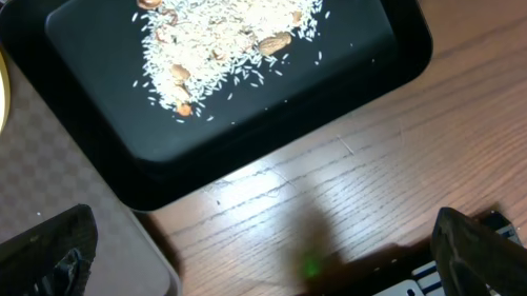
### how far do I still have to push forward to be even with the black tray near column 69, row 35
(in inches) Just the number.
8.0

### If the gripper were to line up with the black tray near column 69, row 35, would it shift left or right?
left

